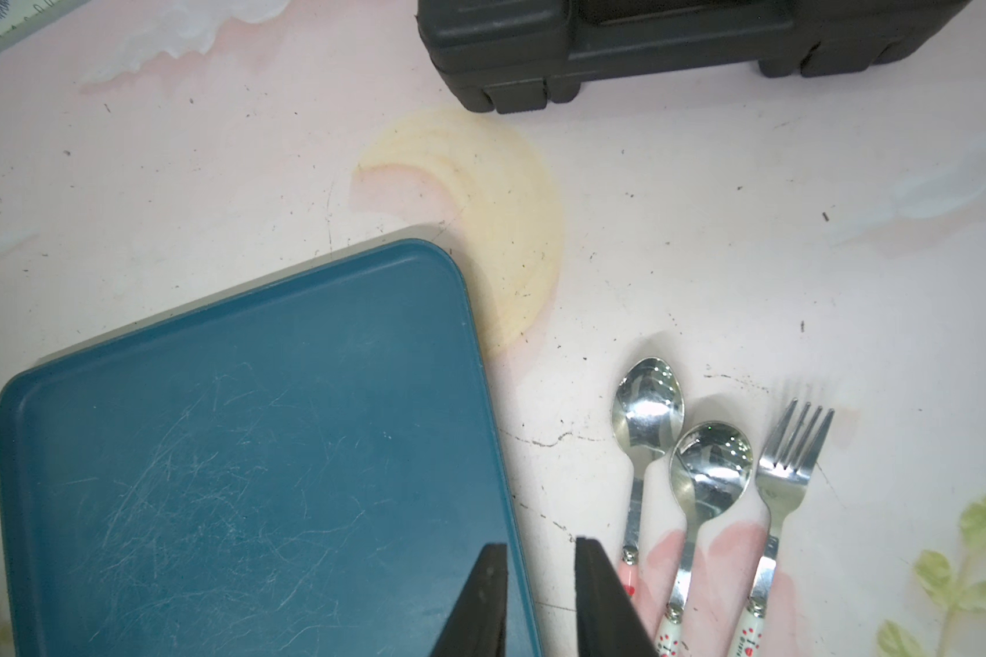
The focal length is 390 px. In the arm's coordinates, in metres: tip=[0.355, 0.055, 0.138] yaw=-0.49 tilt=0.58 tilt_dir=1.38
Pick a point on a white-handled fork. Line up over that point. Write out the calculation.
White-handled fork: pixel (787, 460)
Where the gripper would land: (581, 461)
Gap right in the picture ≈ 0.104 m
Gap up in the picture ≈ 0.005 m
Picture right, in the arm's axes = (cos(yaw), sin(yaw)) = (cos(-0.49), sin(-0.49)) = (0.882, -0.471)
Picture up, in the arm's axes = (-sin(yaw), cos(yaw)) = (0.471, 0.882)
Move = gap right × picture right + gap up × picture up = 0.104 × (0.882, -0.471) + 0.005 × (0.471, 0.882) = (0.094, -0.045) m
Target = tip + move = (0.355, 0.055) + (0.094, -0.045) = (0.449, 0.010) m
Distance to move = √(0.094² + (-0.045)²) = 0.104 m
Lined up before moving (within 0.02 m)? 0.104 ≥ 0.02, so no
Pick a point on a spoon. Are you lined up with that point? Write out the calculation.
Spoon: pixel (648, 407)
Where the gripper would land: (581, 461)
Gap right in the picture ≈ 0.034 m
Gap up in the picture ≈ 0.030 m
Picture right, in the arm's axes = (cos(yaw), sin(yaw)) = (cos(-0.49), sin(-0.49)) = (0.882, -0.471)
Picture up, in the arm's axes = (-sin(yaw), cos(yaw)) = (0.471, 0.882)
Move = gap right × picture right + gap up × picture up = 0.034 × (0.882, -0.471) + 0.030 × (0.471, 0.882) = (0.044, 0.010) m
Target = tip + move = (0.355, 0.055) + (0.044, 0.010) = (0.399, 0.065) m
Distance to move = √(0.044² + 0.010²) = 0.045 m
Lined up (within 0.02 m)? 0.045 ≥ 0.02, so no
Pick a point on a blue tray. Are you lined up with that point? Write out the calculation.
Blue tray: pixel (249, 467)
Where the gripper would land: (581, 461)
Gap right in the picture ≈ -0.215 m
Gap up in the picture ≈ -0.014 m
Picture right, in the arm's axes = (cos(yaw), sin(yaw)) = (cos(-0.49), sin(-0.49)) = (0.882, -0.471)
Picture up, in the arm's axes = (-sin(yaw), cos(yaw)) = (0.471, 0.882)
Move = gap right × picture right + gap up × picture up = -0.215 × (0.882, -0.471) + (-0.014) × (0.471, 0.882) = (-0.196, 0.089) m
Target = tip + move = (0.355, 0.055) + (-0.196, 0.089) = (0.159, 0.144) m
Distance to move = √((-0.196)² + 0.089²) = 0.215 m
Lined up (within 0.02 m)? 0.215 ≥ 0.02, so no
